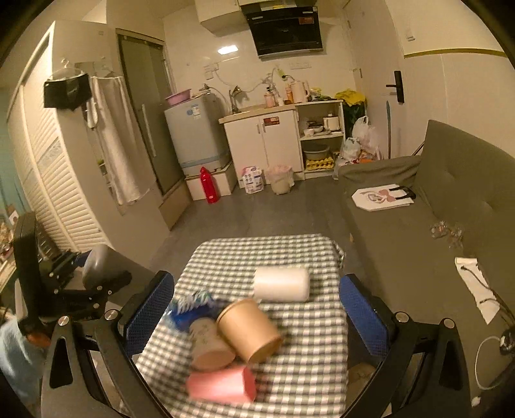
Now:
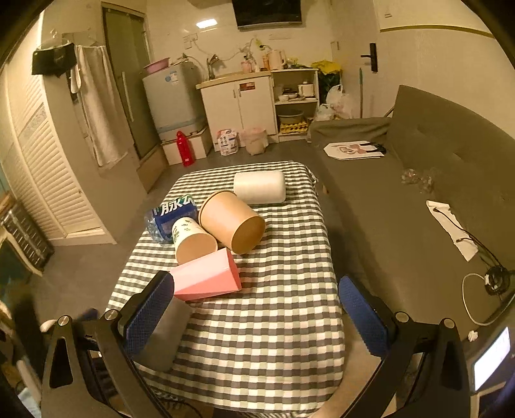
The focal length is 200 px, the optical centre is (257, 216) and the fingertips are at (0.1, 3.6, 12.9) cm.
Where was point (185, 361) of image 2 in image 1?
out of view
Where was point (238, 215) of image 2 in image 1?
[256, 333]
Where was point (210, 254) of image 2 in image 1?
[227, 373]
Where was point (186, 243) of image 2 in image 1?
[203, 356]
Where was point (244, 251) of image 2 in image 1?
[261, 359]
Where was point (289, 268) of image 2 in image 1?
[303, 381]
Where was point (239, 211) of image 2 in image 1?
[258, 329]
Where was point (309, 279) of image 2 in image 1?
[320, 393]
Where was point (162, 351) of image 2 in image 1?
out of view
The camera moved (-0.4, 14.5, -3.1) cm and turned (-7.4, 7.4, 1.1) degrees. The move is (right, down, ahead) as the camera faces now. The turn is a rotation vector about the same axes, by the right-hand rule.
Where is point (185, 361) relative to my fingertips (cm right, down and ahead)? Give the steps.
In image 1: out of view, so can't triangulate
Depth by eye: about 19.6 cm
Right of the camera: about -9.3 cm
Down from the camera: about 19.0 cm
From the fingertips = (right, down, depth) - fingertips = (-9.3, 19.0, 19.6) - (0.1, 3.6, 12.9) = (-9.4, 15.4, 6.7) cm
Would the fingertips close on that exact spot? no
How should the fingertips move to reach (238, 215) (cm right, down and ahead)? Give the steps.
In image 1: (256, 333)
Lens distortion: too large to triangulate
Depth by eye: about 30.0 cm
Right of the camera = (x - centre x) * depth / focal length = (238 - 257) * 30.0 / 200 = -2.9 cm
Down from the camera = (y - centre y) * depth / focal length = (215 - 216) * 30.0 / 200 = -0.1 cm
From the fingertips = (right, down, depth) - fingertips = (-2.9, -0.1, 30.0) - (0.1, 3.6, 12.9) = (-3.0, -3.7, 17.1) cm
Would the fingertips close on that exact spot? no
